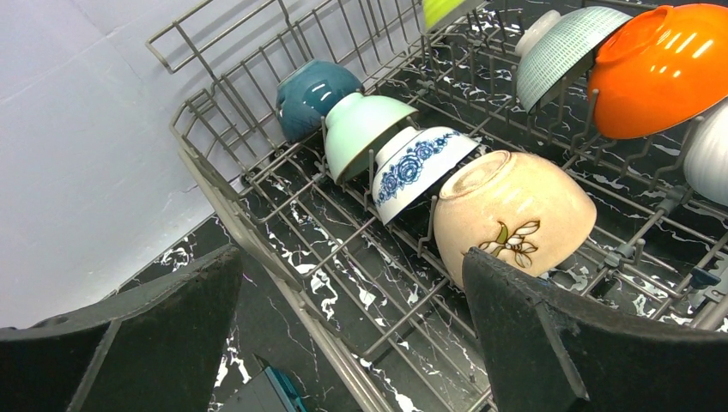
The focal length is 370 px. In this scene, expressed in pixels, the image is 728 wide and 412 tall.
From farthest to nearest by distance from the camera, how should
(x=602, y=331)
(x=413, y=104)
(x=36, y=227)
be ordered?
(x=413, y=104) → (x=36, y=227) → (x=602, y=331)

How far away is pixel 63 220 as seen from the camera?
1.422ft

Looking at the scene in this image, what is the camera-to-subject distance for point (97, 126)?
0.407 m

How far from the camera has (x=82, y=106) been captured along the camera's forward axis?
1.281 ft

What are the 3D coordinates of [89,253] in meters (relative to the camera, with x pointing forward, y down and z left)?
(0.469, 0.056, 0.342)

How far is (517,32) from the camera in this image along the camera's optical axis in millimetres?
555

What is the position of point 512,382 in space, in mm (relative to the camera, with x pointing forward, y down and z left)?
(103, 49, -43)

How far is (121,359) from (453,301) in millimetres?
320

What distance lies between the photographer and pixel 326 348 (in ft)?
0.686

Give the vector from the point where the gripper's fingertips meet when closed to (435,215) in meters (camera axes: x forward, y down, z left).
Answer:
(0.139, -0.013, -0.063)

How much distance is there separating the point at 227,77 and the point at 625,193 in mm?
463

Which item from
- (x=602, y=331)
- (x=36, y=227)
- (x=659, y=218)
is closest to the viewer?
(x=602, y=331)

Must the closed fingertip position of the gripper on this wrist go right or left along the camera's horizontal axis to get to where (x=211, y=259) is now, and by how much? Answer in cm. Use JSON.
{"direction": "left", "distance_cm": 4.6}

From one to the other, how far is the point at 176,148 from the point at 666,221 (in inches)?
20.97

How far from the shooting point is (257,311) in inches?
16.29

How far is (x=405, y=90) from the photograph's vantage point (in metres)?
0.551

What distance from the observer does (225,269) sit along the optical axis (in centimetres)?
13.1

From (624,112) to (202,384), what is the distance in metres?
0.339

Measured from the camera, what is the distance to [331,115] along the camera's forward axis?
0.401m

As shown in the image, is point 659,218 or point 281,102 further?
point 281,102

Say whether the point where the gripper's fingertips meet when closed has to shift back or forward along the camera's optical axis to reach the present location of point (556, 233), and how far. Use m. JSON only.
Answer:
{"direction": "forward", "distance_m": 0.082}

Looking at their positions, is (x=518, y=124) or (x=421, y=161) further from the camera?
(x=518, y=124)

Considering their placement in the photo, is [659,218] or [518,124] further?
[518,124]

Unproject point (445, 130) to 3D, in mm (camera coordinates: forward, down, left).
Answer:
(330, -71, -79)

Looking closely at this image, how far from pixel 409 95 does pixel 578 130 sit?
8.89 inches

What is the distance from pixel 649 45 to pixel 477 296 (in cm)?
27.0

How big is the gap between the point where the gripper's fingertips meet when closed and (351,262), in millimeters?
267
